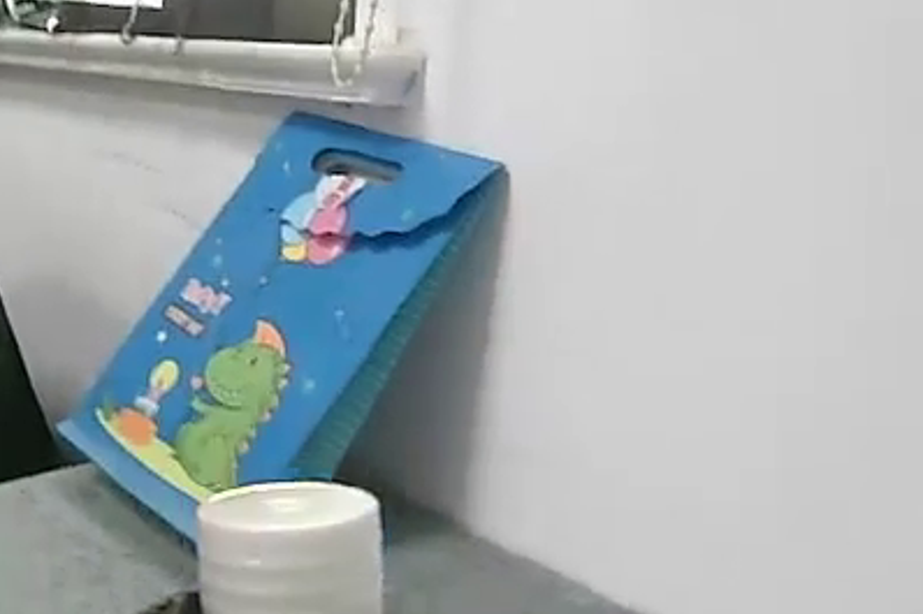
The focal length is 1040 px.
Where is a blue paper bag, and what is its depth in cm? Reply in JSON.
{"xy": [288, 339], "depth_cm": 66.7}
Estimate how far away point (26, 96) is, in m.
1.167
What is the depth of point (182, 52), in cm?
83.5
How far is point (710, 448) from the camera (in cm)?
52.4
